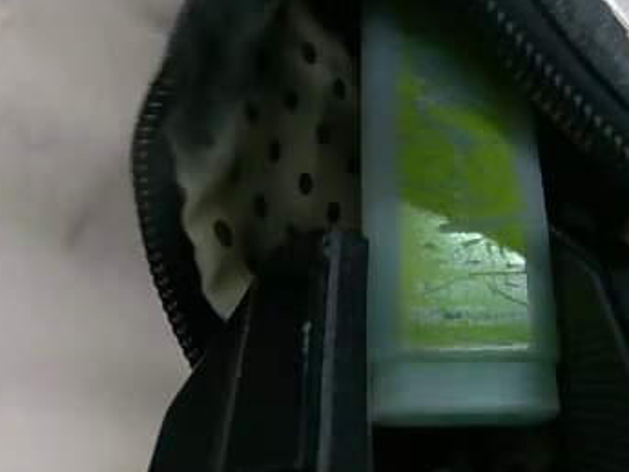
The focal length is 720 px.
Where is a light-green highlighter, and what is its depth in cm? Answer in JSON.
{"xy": [458, 228], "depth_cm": 8.5}
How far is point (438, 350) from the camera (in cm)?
7.9
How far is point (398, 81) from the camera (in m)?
0.09
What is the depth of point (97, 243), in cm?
14.2
